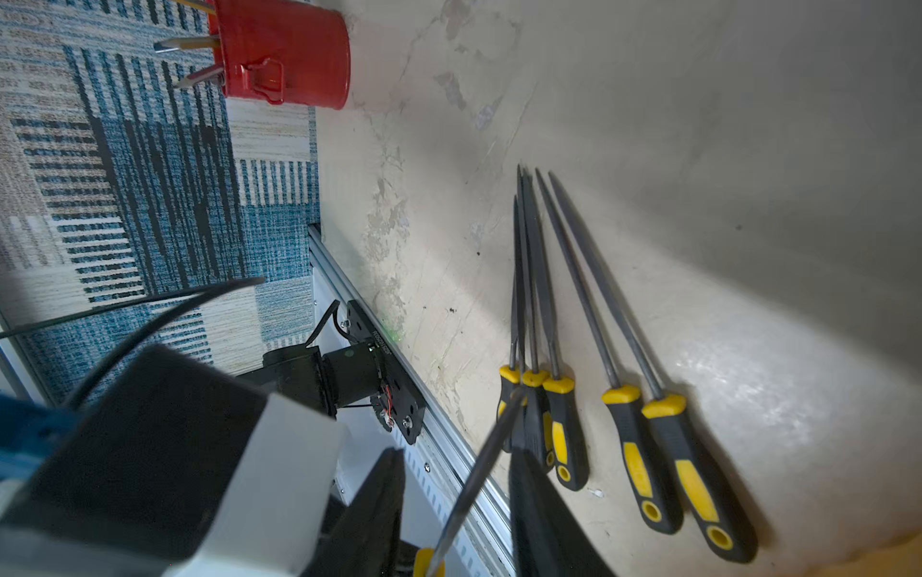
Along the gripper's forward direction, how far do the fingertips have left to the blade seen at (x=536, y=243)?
120 millimetres
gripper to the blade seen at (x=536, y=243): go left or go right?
right
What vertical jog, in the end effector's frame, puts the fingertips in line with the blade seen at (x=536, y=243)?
23 millimetres up
